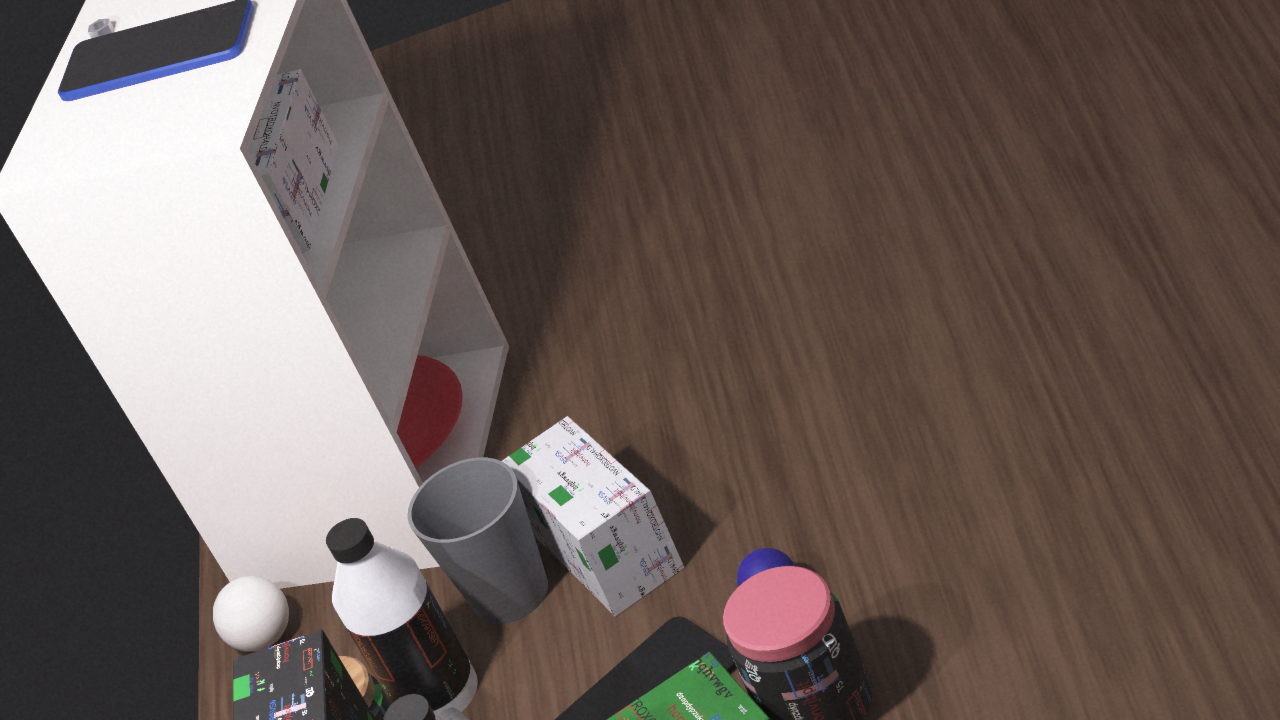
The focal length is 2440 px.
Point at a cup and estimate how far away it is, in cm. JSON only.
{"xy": [490, 554], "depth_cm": 172.8}
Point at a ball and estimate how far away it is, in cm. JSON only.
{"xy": [250, 613], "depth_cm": 180.9}
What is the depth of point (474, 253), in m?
2.14
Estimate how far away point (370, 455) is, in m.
1.78
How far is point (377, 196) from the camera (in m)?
1.92
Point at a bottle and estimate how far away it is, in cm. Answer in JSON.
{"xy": [397, 621], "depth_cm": 166.5}
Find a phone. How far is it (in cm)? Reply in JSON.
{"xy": [156, 50], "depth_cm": 171.4}
